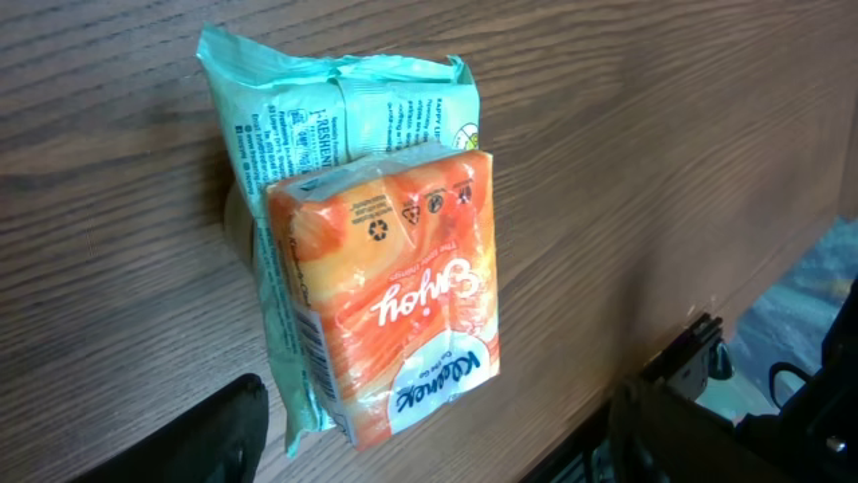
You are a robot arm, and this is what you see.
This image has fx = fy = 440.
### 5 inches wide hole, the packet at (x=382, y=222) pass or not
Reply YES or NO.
YES

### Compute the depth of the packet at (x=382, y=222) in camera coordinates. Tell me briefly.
Relative to the camera, the packet at (x=382, y=222) sits at a depth of 97 millimetres.

